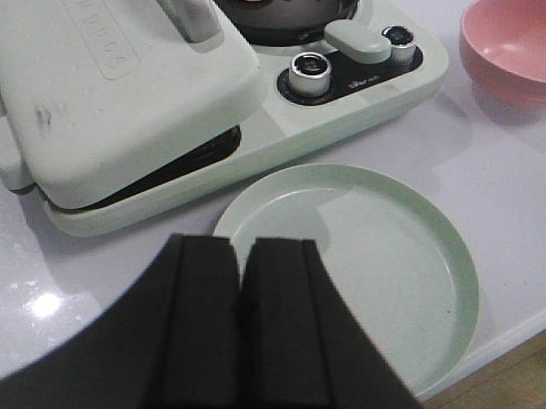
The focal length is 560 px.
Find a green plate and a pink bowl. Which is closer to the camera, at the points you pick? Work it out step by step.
Green plate: pixel (396, 258), depth ≈ 40.7 cm
Pink bowl: pixel (531, 47), depth ≈ 56.0 cm
Depths: 40.7 < 56.0
Answer: green plate
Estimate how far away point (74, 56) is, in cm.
39.2
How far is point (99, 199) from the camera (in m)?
0.360
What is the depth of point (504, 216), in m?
0.442
